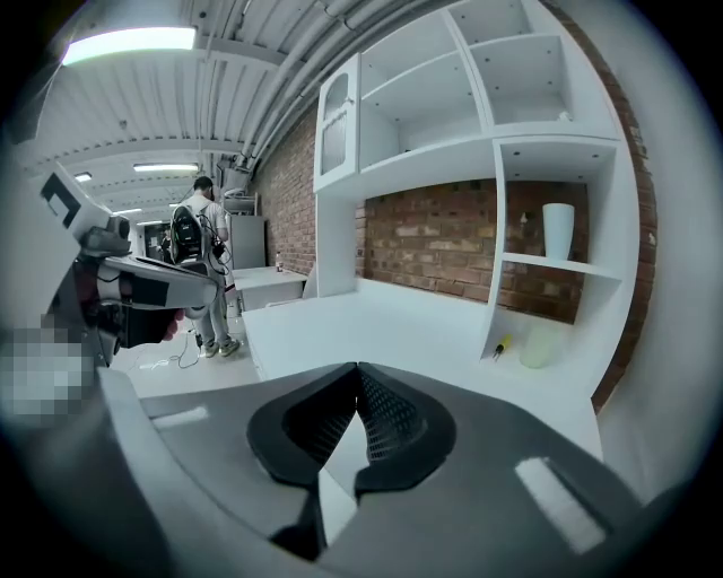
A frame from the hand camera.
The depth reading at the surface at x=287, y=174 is 1.70m.
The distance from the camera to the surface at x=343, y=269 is 0.92m.
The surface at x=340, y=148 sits 0.56m from the camera.
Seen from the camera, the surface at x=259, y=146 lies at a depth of 1.83m.
